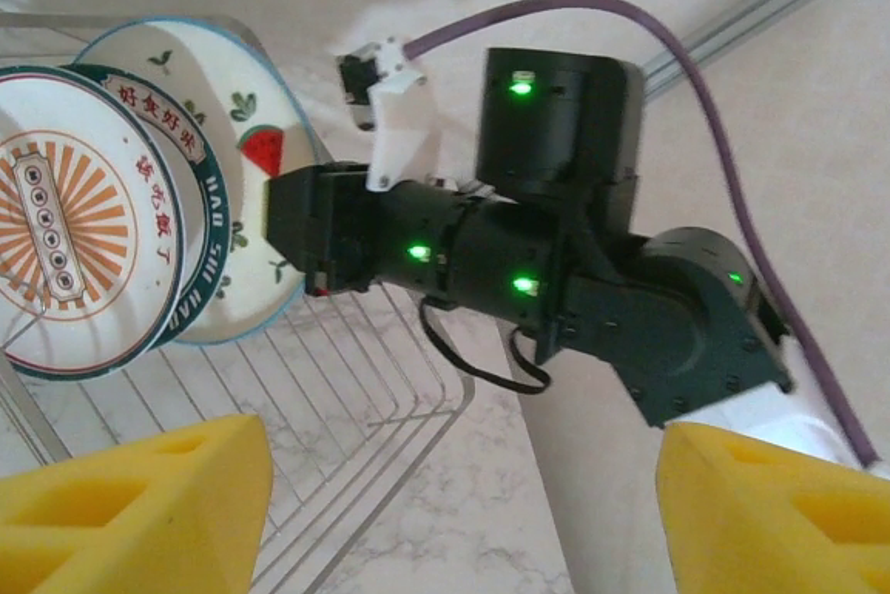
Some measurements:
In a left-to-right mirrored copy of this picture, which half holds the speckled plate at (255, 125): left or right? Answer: right
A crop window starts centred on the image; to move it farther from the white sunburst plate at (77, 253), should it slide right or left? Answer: right
